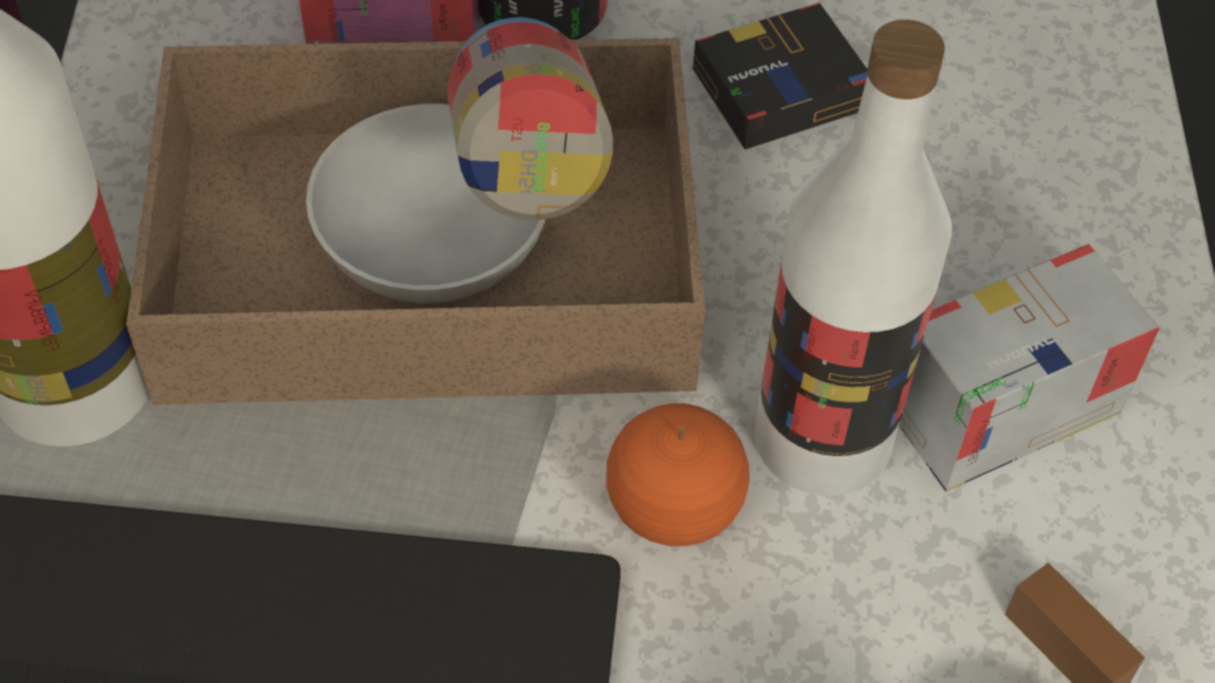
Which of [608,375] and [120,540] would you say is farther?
[608,375]

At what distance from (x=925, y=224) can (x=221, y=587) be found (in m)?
0.396

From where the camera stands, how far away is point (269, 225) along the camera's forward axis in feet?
3.527

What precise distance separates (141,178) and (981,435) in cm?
52.0

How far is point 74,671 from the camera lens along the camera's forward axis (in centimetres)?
89.5

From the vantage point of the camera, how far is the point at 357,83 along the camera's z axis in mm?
1082

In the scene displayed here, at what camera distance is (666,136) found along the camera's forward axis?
1111mm

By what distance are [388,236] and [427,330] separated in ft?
0.414

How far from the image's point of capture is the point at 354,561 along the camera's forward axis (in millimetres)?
936

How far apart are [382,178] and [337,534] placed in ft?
0.778

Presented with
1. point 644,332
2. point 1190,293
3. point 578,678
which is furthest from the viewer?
point 1190,293

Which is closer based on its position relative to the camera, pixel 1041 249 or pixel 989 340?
pixel 989 340

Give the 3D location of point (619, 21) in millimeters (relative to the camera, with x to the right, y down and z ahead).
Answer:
(8, -208, 1187)

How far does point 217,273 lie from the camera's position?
1.053 meters

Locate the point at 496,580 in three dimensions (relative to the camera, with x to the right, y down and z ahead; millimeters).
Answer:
(-56, 122, 931)

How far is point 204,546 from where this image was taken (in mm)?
938

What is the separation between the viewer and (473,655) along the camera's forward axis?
0.906 meters

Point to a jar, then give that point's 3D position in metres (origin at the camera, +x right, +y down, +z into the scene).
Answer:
(528, 120), at (-0.040, -0.113, 0.930)
